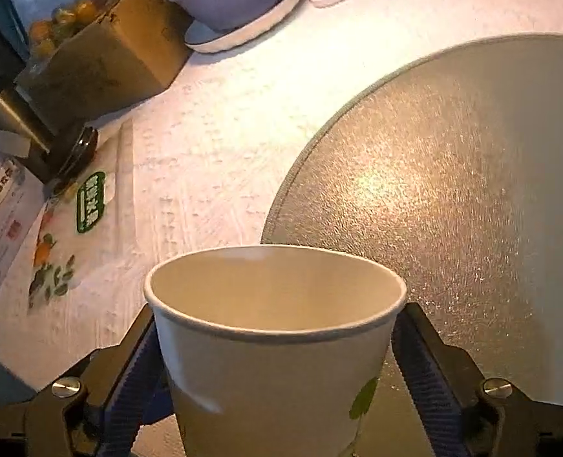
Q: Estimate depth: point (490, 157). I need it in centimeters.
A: About 20.1 cm.
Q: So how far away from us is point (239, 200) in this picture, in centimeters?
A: Maybe 29.3 cm.
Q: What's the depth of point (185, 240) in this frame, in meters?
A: Around 0.297 m.
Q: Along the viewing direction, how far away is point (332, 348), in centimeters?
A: I'd say 7.7 cm.
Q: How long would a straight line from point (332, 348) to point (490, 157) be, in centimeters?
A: Estimated: 17.7 cm.
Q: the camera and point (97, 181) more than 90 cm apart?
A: No.
